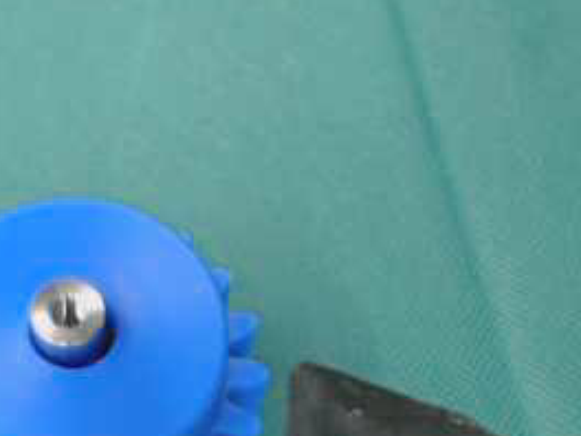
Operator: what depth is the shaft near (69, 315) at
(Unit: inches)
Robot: 8.7 in
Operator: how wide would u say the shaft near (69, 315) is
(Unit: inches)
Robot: 0.5 in
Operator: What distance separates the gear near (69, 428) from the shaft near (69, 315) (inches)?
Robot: 0.7 in
